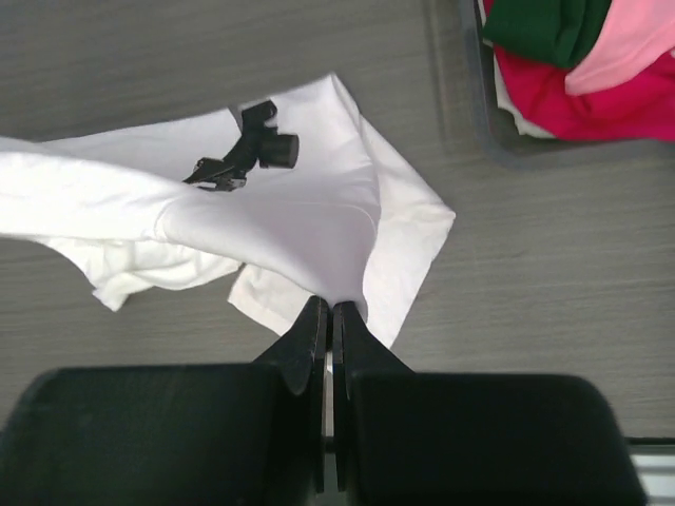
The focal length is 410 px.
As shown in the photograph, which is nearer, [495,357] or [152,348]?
[495,357]

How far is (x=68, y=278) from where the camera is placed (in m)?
0.516

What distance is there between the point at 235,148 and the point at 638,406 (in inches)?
18.48

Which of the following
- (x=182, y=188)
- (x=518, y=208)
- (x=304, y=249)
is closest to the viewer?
(x=304, y=249)

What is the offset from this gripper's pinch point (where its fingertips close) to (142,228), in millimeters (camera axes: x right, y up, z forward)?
(-117, 33, 101)

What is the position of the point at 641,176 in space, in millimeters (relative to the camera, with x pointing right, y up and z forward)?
(285, 72, 385)

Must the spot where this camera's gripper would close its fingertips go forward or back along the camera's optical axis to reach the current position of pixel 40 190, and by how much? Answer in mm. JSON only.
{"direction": "forward", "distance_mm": 95}

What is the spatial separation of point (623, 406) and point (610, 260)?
5.64 inches

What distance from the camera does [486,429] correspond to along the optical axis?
1.25 inches

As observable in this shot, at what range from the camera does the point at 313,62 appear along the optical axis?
440 mm

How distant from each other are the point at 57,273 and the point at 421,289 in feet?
1.481

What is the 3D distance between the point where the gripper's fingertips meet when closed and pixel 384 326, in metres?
0.300

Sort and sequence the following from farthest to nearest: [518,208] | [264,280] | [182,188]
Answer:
[264,280] → [518,208] → [182,188]

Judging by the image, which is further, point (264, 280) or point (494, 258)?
point (264, 280)

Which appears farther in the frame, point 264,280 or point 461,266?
point 264,280

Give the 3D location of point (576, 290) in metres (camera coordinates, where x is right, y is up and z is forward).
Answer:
(0.232, -0.037, 0.401)

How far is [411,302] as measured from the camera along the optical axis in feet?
1.419

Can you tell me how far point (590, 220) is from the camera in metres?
0.395

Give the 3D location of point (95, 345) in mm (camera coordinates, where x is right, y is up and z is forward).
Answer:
(-306, -116, 514)

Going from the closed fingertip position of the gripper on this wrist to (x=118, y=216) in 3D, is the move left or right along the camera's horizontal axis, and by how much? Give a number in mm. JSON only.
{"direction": "left", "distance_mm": 131}

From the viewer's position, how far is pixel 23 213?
0.805 feet

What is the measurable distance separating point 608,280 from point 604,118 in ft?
0.503

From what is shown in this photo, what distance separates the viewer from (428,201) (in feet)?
1.371

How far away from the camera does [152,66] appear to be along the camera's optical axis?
0.478 metres

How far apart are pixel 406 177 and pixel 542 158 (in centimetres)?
13.2

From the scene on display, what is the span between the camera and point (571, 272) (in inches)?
15.79

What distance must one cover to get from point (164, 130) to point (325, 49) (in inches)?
8.05
